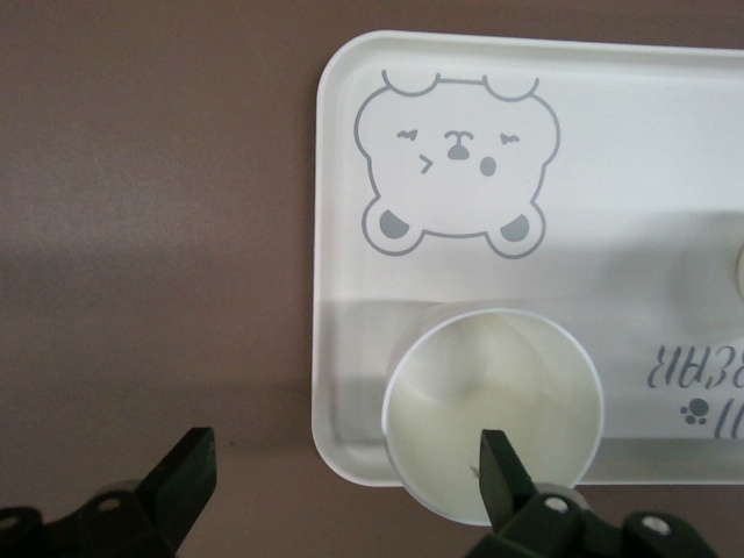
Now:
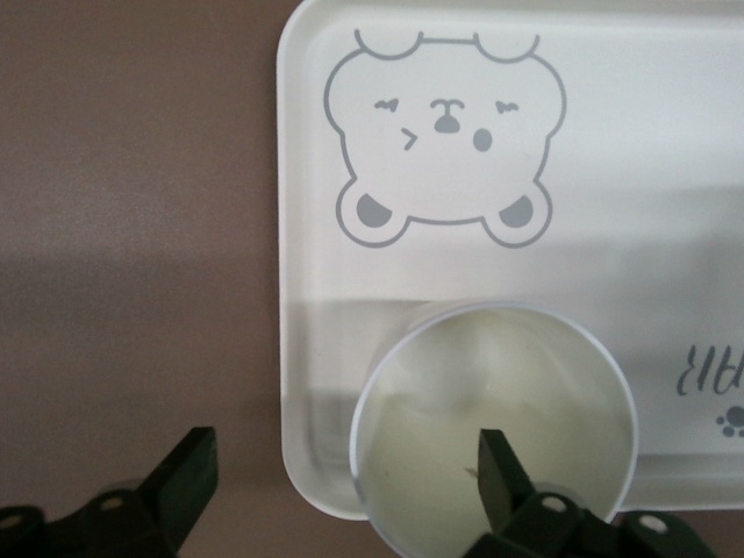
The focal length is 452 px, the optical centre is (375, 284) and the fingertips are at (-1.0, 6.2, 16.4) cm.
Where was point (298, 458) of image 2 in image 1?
[325, 433]
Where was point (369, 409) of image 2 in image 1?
[392, 397]
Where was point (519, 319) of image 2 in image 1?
[514, 320]
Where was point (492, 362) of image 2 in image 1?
[490, 355]
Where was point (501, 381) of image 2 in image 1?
[498, 372]
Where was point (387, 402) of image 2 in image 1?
[403, 389]
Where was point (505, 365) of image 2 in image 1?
[501, 358]
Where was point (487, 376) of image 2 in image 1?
[486, 367]
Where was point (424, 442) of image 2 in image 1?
[433, 420]
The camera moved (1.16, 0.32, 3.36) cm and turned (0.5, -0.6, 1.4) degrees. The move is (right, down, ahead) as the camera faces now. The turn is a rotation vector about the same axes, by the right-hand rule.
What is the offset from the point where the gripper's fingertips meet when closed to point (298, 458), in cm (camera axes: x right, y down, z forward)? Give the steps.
Match in image 1: (325, 433)
Lens distortion: small
Without the rotation = (325, 433) rotated by (-0.5, 0.6, -1.4) degrees = (333, 438)
Disparity in x = 333 - 298 = 35 px
Pixels from centre = 333 - 375 = -42 px
Depth = (focal length * move right - pixels from centre * move ahead) / disparity = (452 * 1.16 - (-42) * 3.36) / 35 = (524.32 - (-141.12)) / 35 = 665.44 / 35 = 19.0 cm
Right of the camera = (x - centre x) * depth / focal length = (298 - 375) * 19.0 / 452 = -3.2 cm
Down from the camera = (y - centre y) * depth / focal length = (458 - 284) * 19.0 / 452 = 7.3 cm
From the fingertips = (right, down, depth) - fingertips = (-3.2, 7.3, 19.0) - (-1.0, 6.2, 16.4) = (-2.2, 1.1, 2.6) cm
Is that point where the fingertips would close? no
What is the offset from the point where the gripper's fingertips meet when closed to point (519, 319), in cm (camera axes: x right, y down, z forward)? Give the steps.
Match in image 1: (514, 320)
Lens distortion: small
Without the rotation = (514, 320) rotated by (-0.5, 0.6, -1.4) degrees = (520, 321)
Disparity in y = 321 - 319 = 2 px, too small to triangulate
Depth by eye: about 18.0 cm
Right of the camera = (x - centre x) * depth / focal length = (519 - 375) * 18.0 / 452 = 5.7 cm
Down from the camera = (y - centre y) * depth / focal length = (319 - 284) * 18.0 / 452 = 1.4 cm
From the fingertips = (right, down, depth) - fingertips = (5.7, 1.4, 18.0) - (-1.0, 6.2, 16.4) = (6.7, -4.8, 1.6) cm
Is that point where the fingertips would close? no
